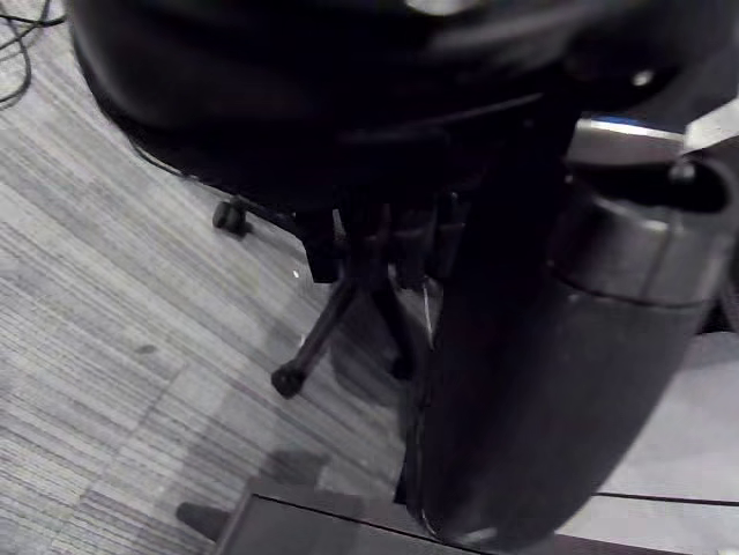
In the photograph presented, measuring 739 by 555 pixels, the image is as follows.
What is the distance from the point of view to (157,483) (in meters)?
0.517

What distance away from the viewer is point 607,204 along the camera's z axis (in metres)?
0.035

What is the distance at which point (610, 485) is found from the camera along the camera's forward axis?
549 mm

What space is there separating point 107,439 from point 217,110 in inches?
24.07

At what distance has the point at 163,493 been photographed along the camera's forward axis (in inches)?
20.44

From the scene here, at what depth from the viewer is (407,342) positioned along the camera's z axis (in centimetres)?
74.6

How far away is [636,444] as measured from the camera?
22.13 inches

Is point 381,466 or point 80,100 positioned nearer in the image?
point 80,100

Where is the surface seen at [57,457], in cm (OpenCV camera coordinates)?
(-42.8, 21.2, 44.6)

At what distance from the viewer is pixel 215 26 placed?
0.150 feet

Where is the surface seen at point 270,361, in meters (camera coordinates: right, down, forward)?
(-0.230, 0.135, 0.688)

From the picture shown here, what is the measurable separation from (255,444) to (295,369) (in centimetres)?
15.1

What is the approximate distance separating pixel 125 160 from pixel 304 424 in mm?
537

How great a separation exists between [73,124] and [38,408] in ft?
1.370

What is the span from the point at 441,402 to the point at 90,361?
0.609 metres

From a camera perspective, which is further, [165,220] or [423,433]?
[165,220]

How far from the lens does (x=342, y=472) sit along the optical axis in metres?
0.656

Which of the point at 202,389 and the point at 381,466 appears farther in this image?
the point at 381,466

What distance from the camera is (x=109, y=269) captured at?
52.7 centimetres

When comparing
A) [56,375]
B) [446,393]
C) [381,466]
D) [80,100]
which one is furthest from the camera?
[381,466]

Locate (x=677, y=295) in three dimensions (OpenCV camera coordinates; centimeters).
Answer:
(3.2, 0.0, 3.8)

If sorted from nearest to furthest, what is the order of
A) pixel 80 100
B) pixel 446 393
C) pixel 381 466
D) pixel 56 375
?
1. pixel 446 393
2. pixel 56 375
3. pixel 80 100
4. pixel 381 466

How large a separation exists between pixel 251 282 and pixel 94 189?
0.910 ft
